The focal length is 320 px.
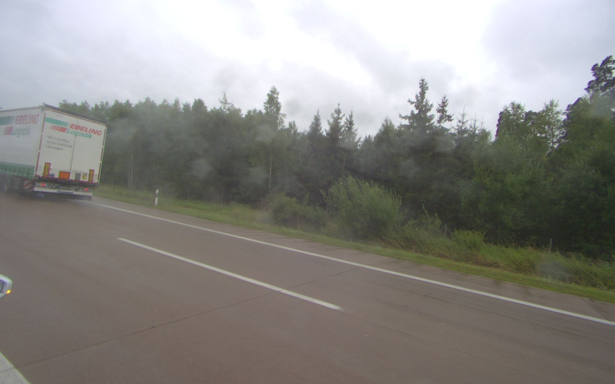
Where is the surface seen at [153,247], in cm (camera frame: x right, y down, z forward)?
(-359, 104, 729)

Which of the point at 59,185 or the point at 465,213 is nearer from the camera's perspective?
the point at 59,185

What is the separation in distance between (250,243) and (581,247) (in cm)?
2619

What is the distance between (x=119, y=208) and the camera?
1522cm

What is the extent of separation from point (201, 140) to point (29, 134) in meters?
27.8

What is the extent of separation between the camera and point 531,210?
71.3 feet

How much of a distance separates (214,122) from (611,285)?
35.6m

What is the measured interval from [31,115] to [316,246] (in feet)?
40.5

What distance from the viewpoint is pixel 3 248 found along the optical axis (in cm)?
557

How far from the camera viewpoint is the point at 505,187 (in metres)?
19.4

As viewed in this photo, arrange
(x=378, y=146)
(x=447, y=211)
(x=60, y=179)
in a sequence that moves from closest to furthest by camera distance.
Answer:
1. (x=60, y=179)
2. (x=447, y=211)
3. (x=378, y=146)

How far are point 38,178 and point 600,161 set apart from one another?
101 ft

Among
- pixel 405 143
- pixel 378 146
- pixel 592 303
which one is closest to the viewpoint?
pixel 592 303

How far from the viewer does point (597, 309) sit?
714 centimetres

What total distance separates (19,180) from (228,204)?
2468 cm

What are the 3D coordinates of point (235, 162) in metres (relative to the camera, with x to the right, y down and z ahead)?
(-8.57, -4.26, 37.03)

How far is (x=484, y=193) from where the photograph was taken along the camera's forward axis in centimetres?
2015

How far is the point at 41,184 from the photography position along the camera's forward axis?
44.7ft

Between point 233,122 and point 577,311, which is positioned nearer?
point 577,311

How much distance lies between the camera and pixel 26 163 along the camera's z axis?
12.6 metres

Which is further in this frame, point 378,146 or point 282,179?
point 378,146

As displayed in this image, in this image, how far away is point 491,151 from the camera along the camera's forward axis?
69.1 feet

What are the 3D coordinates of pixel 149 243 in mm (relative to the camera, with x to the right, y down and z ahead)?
(-3905, 1000, 7757)
